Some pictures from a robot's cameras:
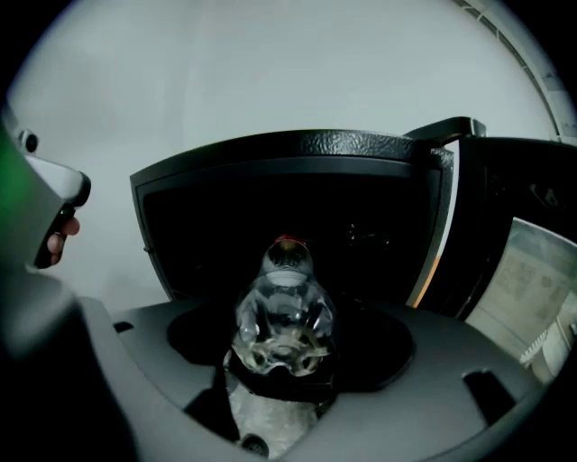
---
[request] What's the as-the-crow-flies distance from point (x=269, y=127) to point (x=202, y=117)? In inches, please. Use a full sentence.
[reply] A string stretched from point (x=269, y=127) to point (x=202, y=117) would measure 10.9 in.
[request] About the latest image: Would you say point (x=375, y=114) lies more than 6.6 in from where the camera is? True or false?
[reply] true
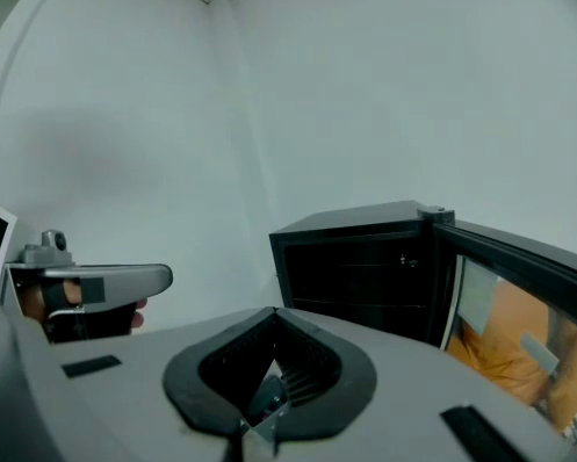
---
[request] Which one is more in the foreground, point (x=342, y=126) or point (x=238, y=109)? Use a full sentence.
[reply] Looking at point (x=342, y=126) and point (x=238, y=109), what sits nearer the lens is point (x=342, y=126).
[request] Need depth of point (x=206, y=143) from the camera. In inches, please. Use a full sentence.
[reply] The z-distance from the camera to point (x=206, y=143) is 26.3 in.
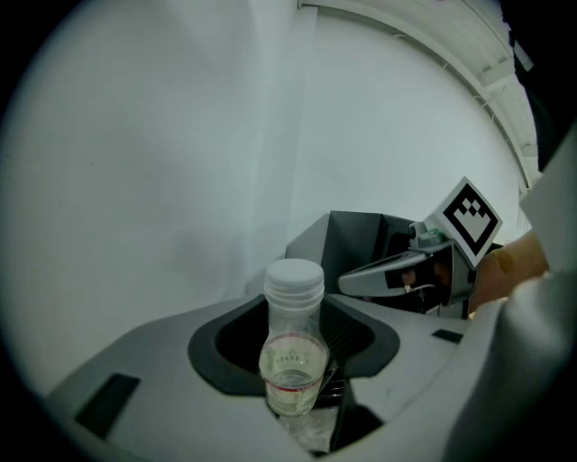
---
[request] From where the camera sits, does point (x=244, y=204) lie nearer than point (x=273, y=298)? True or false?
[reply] false
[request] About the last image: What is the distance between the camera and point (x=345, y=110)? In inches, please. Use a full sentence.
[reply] The camera sees point (x=345, y=110) at a depth of 19.5 in.
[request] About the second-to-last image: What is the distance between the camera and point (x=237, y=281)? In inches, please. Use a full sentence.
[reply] The depth of point (x=237, y=281) is 30.1 in.
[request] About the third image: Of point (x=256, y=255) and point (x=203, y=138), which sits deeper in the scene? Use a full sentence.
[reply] Of the pair point (x=256, y=255) and point (x=203, y=138), the one farther out is point (x=256, y=255).
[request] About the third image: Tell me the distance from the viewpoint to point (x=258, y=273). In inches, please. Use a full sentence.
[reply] The depth of point (x=258, y=273) is 22.1 in.
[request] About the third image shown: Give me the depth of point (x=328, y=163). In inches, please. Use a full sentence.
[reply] The estimated depth of point (x=328, y=163) from the camera is 21.4 in.
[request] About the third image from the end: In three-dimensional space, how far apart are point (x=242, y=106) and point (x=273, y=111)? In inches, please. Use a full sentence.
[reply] The distance separating point (x=242, y=106) and point (x=273, y=111) is roughly 4.5 in.
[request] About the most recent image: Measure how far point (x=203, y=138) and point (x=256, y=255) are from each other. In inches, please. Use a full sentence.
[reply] Measured point to point, point (x=203, y=138) and point (x=256, y=255) are 17.6 in apart.
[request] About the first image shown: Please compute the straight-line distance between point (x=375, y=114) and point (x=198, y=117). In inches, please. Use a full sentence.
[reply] Measured in 3D, the distance from point (x=375, y=114) to point (x=198, y=117) is 24.7 in.
